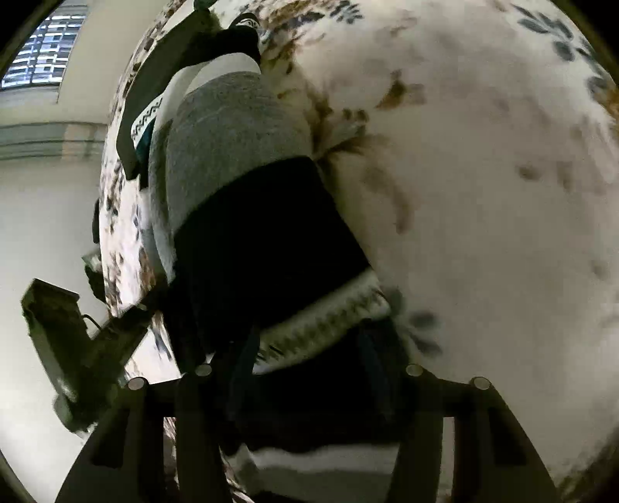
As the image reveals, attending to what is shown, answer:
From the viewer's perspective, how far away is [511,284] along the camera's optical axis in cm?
9.3

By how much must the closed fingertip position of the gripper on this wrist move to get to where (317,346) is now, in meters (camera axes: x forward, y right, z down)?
(-0.023, 0.002, 0.004)

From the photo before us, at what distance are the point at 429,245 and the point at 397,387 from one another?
0.08 meters

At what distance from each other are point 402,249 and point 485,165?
7.0 centimetres

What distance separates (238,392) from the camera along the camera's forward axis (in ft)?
0.22

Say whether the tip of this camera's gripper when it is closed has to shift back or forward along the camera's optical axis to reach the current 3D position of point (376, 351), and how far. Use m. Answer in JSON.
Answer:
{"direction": "back", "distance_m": 0.048}

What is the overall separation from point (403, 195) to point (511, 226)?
6.5cm

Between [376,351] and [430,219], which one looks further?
[430,219]

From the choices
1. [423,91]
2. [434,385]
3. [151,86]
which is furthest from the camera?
[151,86]

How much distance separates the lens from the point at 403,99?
11.4cm

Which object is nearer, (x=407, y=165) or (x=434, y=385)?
(x=434, y=385)

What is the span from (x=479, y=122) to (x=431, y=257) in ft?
0.28

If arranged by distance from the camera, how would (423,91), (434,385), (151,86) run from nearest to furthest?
(434,385) → (423,91) → (151,86)

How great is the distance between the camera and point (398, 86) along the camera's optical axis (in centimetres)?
11.4

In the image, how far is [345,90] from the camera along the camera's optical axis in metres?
0.13

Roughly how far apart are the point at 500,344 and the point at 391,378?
87 mm

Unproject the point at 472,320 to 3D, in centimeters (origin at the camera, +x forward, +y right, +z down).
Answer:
(10.6, 9.0, 3.4)

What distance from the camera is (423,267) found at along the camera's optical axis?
0.391 feet

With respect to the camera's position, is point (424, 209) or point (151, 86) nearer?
point (424, 209)

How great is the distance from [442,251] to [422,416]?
0.09 m

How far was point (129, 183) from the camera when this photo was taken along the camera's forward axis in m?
0.38

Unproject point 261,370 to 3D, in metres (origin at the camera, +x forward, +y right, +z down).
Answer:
(0.107, -0.024, 0.055)

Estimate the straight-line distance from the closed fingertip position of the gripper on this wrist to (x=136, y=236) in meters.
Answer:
0.41

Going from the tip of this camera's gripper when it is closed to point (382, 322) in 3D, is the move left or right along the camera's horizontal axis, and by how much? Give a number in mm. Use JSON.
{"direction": "right", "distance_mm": 34}

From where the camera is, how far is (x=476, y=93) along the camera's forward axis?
0.09 metres

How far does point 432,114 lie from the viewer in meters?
0.11

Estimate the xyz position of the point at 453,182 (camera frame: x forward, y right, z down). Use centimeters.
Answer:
(10.7, 7.8, -4.2)
